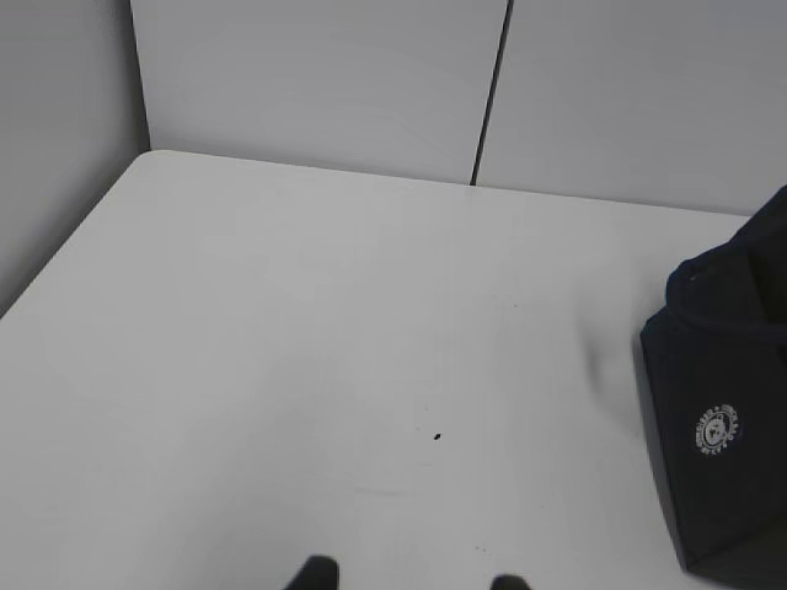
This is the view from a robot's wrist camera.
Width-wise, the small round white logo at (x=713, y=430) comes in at 2.2 cm.
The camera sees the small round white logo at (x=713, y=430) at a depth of 33.5 cm.
